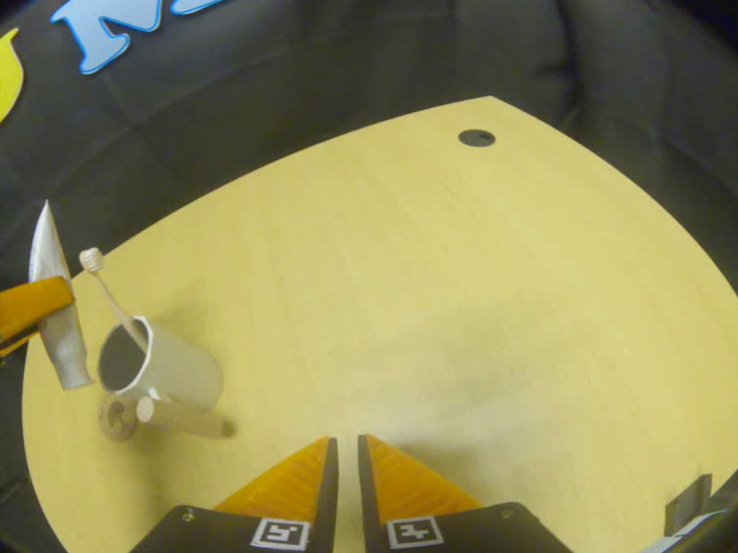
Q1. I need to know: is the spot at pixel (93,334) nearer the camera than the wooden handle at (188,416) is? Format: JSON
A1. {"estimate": false}

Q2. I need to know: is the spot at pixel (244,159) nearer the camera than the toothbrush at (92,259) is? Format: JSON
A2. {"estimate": false}

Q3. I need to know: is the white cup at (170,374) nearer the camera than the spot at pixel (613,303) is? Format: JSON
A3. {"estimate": true}

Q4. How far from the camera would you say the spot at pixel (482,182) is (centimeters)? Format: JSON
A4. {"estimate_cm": 37.8}

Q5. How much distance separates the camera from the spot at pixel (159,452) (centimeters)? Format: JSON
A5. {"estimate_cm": 24.4}

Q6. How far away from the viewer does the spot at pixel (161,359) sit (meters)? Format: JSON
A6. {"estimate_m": 0.206}

